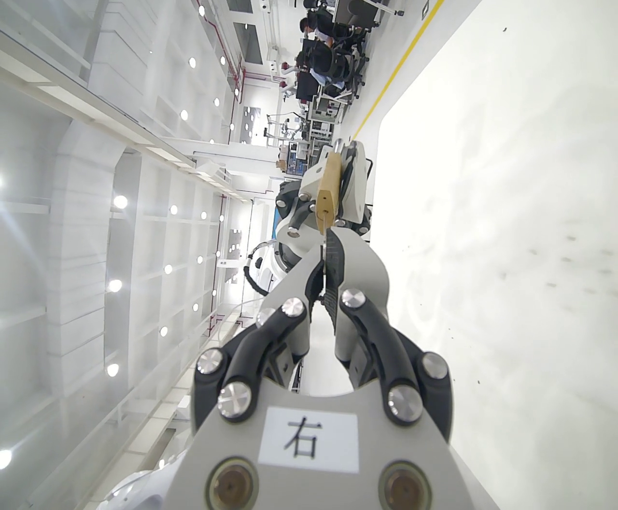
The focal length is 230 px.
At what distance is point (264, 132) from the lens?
5770mm

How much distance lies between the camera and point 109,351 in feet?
10.292

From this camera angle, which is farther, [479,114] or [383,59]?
[383,59]

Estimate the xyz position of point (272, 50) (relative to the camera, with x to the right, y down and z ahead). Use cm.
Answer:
(-95.9, -478.0, 563.7)

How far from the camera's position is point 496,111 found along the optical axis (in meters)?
0.235

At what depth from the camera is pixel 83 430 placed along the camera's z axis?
260.8 cm

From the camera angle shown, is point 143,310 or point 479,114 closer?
point 479,114

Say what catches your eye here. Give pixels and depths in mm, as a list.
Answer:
- keyhole (328, 212): 161 mm

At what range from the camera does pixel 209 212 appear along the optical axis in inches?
234.25

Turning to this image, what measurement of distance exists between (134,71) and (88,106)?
47.49 inches

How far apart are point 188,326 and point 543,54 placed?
6.164 meters

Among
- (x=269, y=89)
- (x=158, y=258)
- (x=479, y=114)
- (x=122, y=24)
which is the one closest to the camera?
(x=479, y=114)

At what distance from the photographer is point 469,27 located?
0.271 meters

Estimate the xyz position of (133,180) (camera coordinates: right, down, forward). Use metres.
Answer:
(-2.664, -0.919, 3.355)

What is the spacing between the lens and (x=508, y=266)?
21.5 centimetres

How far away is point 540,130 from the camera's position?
18.7 cm

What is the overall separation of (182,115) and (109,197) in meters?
2.102

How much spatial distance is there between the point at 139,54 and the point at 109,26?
0.486 meters
